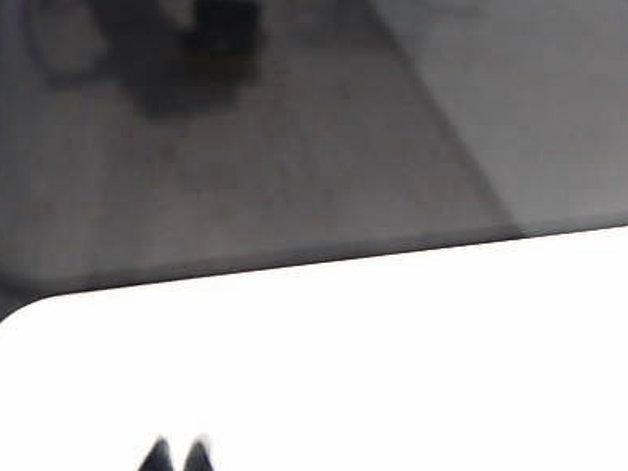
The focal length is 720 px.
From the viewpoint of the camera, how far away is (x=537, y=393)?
47.9cm

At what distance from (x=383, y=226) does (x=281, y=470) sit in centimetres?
19.0

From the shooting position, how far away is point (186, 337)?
1.558 feet

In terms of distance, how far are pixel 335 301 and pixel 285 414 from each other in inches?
3.69

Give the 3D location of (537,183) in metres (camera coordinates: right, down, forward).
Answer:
(0.161, -0.038, 0.542)

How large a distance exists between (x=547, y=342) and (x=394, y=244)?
0.399 feet

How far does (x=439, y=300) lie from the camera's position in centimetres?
52.2

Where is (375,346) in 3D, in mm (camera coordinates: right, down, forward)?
(40, 72, 488)

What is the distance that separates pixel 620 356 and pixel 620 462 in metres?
0.079

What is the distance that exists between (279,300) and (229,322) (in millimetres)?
39

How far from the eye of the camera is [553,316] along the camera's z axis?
1.722 feet

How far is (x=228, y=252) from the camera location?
1.658 ft

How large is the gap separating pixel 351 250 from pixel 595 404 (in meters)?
0.183

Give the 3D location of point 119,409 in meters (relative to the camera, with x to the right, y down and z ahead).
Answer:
(-0.116, 0.103, 0.435)

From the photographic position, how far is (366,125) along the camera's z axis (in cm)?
44.8

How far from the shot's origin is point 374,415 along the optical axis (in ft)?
1.488

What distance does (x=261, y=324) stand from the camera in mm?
489

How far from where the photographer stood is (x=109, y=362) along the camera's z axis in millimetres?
456
